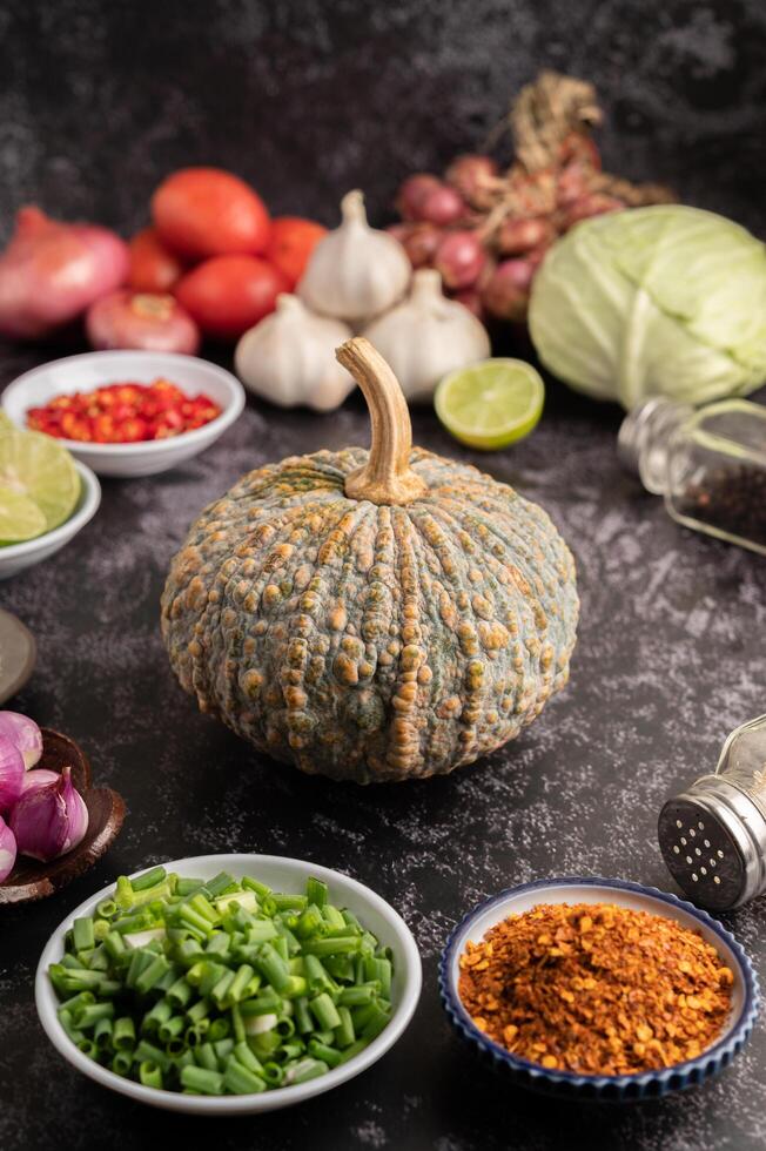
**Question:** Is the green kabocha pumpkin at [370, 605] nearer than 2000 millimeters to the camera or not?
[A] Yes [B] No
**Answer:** [A] Yes

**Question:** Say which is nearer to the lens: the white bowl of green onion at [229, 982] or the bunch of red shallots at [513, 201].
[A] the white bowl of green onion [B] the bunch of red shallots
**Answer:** [A] the white bowl of green onion

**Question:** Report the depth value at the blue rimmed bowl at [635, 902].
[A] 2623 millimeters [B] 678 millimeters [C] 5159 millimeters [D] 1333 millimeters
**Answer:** [B] 678 millimeters

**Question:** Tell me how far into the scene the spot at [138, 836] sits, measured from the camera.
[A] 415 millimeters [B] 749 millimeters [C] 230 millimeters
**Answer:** [B] 749 millimeters

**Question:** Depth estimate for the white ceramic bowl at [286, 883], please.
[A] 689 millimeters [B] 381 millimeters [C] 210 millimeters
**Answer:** [A] 689 millimeters

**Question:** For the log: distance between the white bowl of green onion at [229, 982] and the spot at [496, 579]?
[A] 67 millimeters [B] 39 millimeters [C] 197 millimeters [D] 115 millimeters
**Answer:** [C] 197 millimeters

